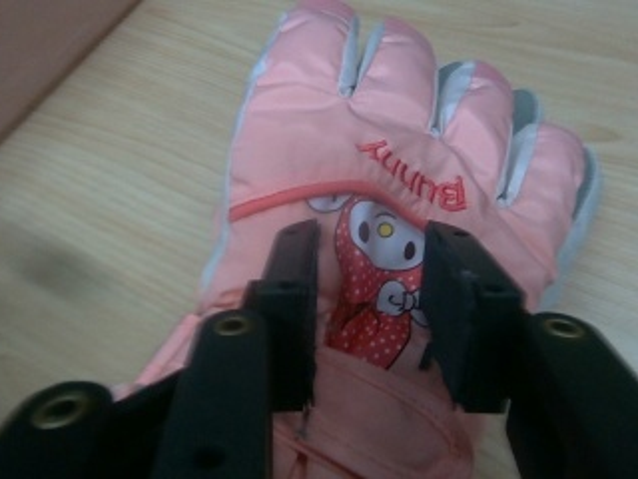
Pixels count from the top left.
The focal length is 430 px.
Q: Measure the surface at x=481, y=288 to the surface at x=244, y=156, straight line. A rough figure will do. Answer in a sentence.
A: Measured in 3D, the distance from the surface at x=481, y=288 to the surface at x=244, y=156 is 8 cm.
Q: please estimate depth for the surface at x=571, y=88
A rough figure will do. Answer in a sentence.
A: The distance between the lens and the surface at x=571, y=88 is 22 cm.
Q: The surface at x=621, y=296 and the surface at x=244, y=156: which of them is farther from the lens? Answer in a sentence.
A: Checking the surface at x=621, y=296 against the surface at x=244, y=156, the farther from the camera turns out to be the surface at x=621, y=296.
Q: The surface at x=172, y=80 — depth? A rough figure will do. Answer in a sentence.
A: The depth of the surface at x=172, y=80 is 27 cm.
Q: How far is the surface at x=32, y=212 from me, looking through this camera? A rough figure will do. Answer in a sentence.
A: The camera is separated from the surface at x=32, y=212 by 24 cm.
Q: From the camera's point of view, is the surface at x=481, y=288 more than 5 cm away?
A: yes
